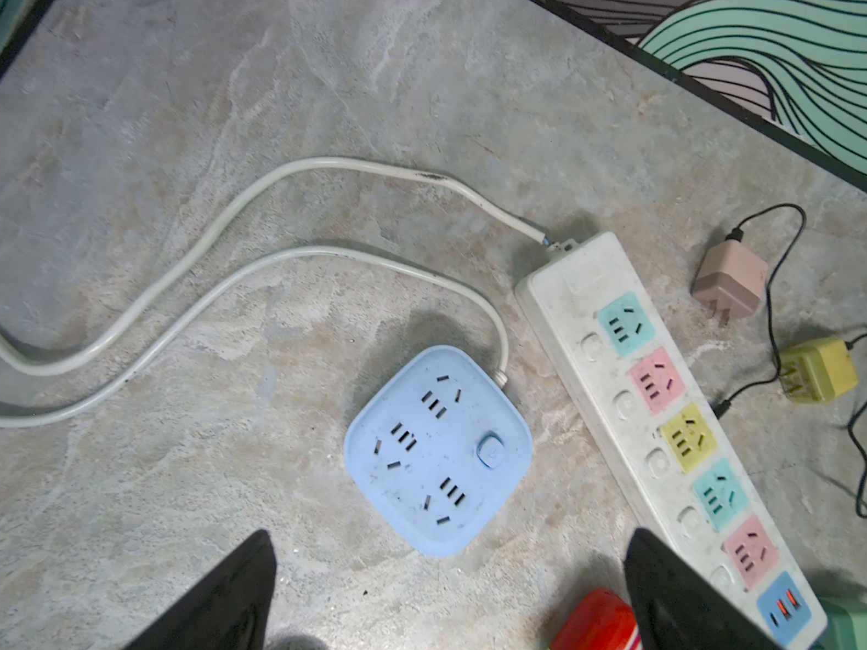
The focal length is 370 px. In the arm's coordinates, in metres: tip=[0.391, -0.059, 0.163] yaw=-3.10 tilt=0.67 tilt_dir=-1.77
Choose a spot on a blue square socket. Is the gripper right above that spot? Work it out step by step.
Blue square socket: pixel (436, 450)
Going straight down, the gripper lands at: (410, 465)
Error right in the picture ≈ 0.015 m
Error up in the picture ≈ 0.007 m
Picture right, in the arm's axes = (cos(yaw), sin(yaw)) = (cos(-3.10), sin(-3.10)) = (-0.999, -0.042)
Picture up, in the arm's axes = (-sin(yaw), cos(yaw)) = (0.042, -0.999)
Move = error right × picture right + error up × picture up = 0.015 × (-0.999, -0.042) + 0.007 × (0.042, -0.999) = (-0.015, -0.008) m
New position = tip + move = (0.391, -0.059) + (-0.015, -0.008) = (0.376, -0.067) m
Length of the move = √((-0.015)² + (-0.008)²) = 0.017 m
Lined up (within 0.02 m)? 0.017 < 0.02, so yes
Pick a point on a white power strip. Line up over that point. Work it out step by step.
White power strip: pixel (664, 431)
Going straight down, the gripper lands at: (410, 465)
Error right in the picture ≈ 0.174 m
Error up in the picture ≈ 0.015 m
Picture right, in the arm's axes = (cos(yaw), sin(yaw)) = (cos(-3.10), sin(-3.10)) = (-0.999, -0.042)
Picture up, in the arm's axes = (-sin(yaw), cos(yaw)) = (0.042, -0.999)
Move = error right × picture right + error up × picture up = 0.174 × (-0.999, -0.042) + 0.015 × (0.042, -0.999) = (-0.173, -0.022) m
New position = tip + move = (0.391, -0.059) + (-0.173, -0.022) = (0.218, -0.081) m
Length of the move = √((-0.173)² + (-0.022)²) = 0.174 m
Lined up to begin with (within 0.02 m)? 0.174 ≥ 0.02, so no
